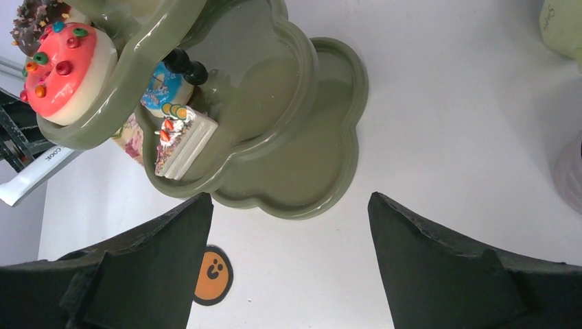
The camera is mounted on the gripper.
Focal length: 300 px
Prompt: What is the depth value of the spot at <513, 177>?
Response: Approximately 28.0 cm.

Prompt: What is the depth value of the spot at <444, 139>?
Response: Approximately 31.6 cm.

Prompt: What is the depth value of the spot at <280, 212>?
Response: Approximately 38.1 cm.

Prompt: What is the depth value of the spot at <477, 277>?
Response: Approximately 6.3 cm.

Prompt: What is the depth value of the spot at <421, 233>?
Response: Approximately 9.1 cm.

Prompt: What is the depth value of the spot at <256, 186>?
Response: Approximately 41.4 cm.

